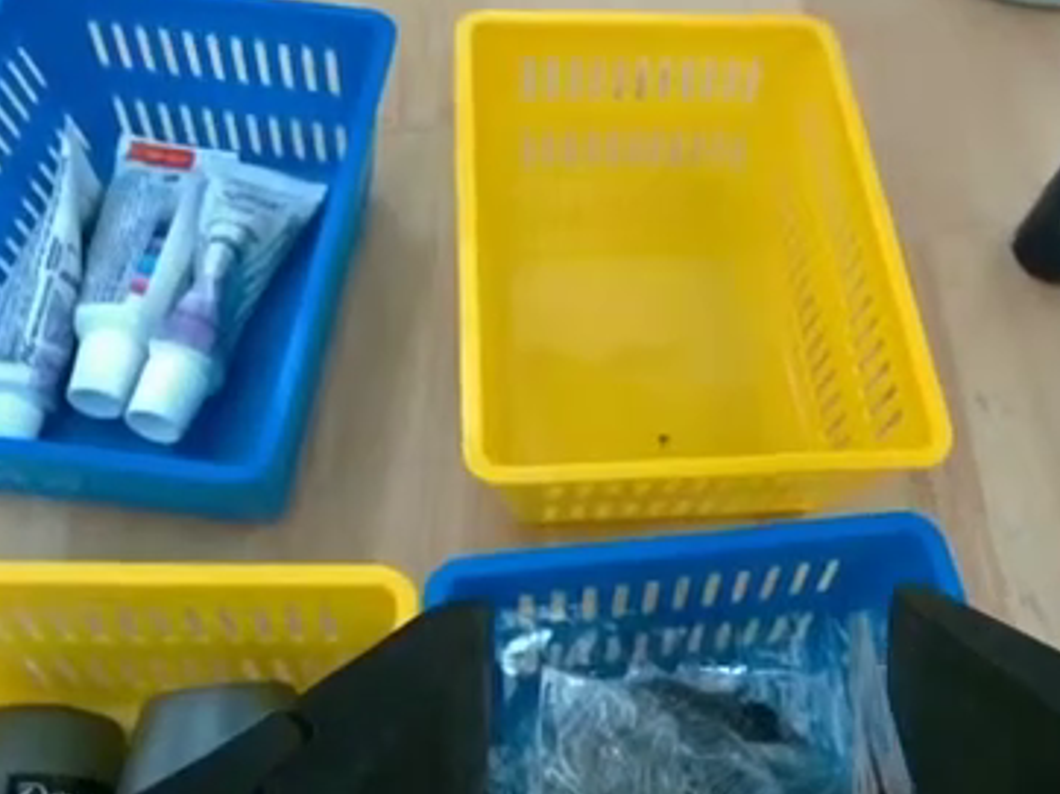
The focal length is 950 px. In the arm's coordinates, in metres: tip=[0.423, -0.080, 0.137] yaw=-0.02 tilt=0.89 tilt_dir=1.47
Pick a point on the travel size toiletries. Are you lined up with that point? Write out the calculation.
Travel size toiletries: pixel (133, 265)
Going straight down, the gripper lands at: (605, 775)
Gap right in the picture ≈ -0.131 m
Gap up in the picture ≈ 0.143 m
Picture right, in the arm's axes = (cos(yaw), sin(yaw)) = (cos(-0.02), sin(-0.02)) = (1.000, -0.020)
Picture up, in the arm's axes = (-sin(yaw), cos(yaw)) = (0.020, 1.000)
Move = gap right * picture right + gap up * picture up = -0.131 * (1.000, -0.020) + 0.143 * (0.020, 1.000) = (-0.128, 0.146) m
Target = tip + move = (0.423, -0.080) + (-0.128, 0.146) = (0.295, 0.066) m
Distance to move = sqrt((-0.128)^2 + 0.146^2) = 0.194 m
Lined up (within 0.02 m)? 0.194 >= 0.02, so no
